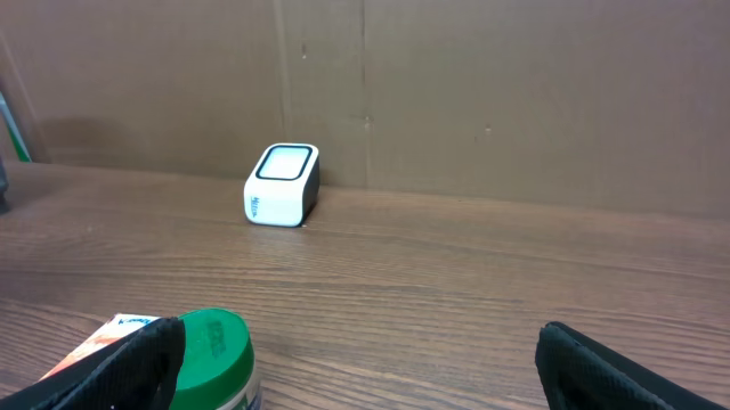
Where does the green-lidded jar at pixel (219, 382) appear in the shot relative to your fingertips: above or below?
below
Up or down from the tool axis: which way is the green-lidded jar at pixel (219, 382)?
down
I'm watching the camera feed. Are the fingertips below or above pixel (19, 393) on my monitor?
above
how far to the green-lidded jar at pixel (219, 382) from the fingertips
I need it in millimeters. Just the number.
155
